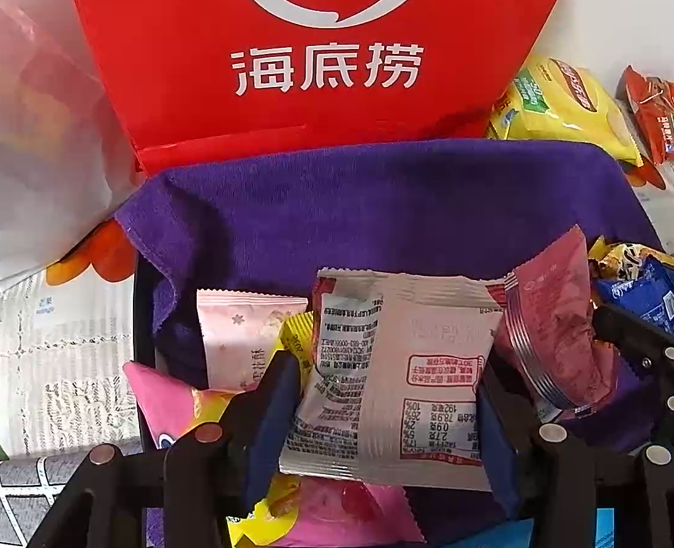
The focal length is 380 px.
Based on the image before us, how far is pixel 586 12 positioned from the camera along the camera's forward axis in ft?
0.78

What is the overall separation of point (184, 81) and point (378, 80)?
0.325ft

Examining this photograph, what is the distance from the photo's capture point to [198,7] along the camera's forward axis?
0.12 metres

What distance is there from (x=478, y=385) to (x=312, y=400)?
48 mm

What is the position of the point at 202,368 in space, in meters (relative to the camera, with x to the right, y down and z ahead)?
(-0.067, 0.047, 0.176)

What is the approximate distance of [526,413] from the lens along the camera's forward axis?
81 mm

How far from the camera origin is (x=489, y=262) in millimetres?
218

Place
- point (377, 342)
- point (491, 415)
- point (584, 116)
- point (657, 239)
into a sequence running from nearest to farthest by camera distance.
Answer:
point (491, 415) → point (377, 342) → point (657, 239) → point (584, 116)

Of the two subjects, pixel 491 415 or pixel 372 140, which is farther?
pixel 372 140

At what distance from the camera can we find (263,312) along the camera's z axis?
0.566 feet

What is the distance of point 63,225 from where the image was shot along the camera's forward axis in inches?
7.42

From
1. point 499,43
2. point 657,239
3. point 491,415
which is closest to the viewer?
point 491,415

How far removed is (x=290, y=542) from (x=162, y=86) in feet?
0.66

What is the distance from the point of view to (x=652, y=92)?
0.28 meters

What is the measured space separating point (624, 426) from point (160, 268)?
26.1 cm

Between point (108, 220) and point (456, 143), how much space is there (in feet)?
0.78

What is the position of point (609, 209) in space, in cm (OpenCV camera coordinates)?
(20.5, -4.9, 22.9)

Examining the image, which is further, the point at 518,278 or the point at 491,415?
the point at 518,278

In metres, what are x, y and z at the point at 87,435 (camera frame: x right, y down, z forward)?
(-0.141, 0.089, 0.162)

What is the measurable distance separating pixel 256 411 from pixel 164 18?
6.14 inches

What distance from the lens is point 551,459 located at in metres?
0.06

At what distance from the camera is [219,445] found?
2.90 inches

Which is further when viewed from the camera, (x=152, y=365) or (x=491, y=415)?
(x=152, y=365)
